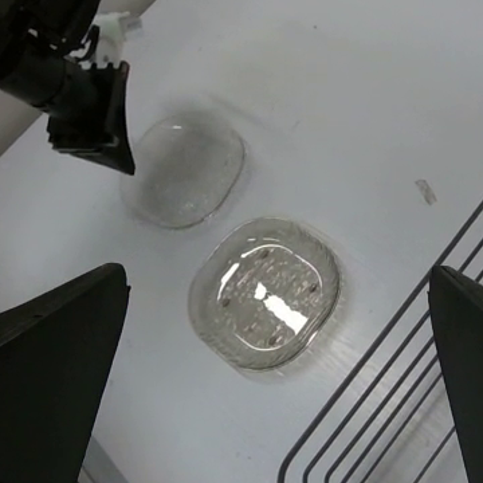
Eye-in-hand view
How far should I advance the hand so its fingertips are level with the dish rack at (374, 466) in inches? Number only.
1.2
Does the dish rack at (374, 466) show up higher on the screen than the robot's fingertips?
no
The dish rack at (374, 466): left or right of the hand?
right
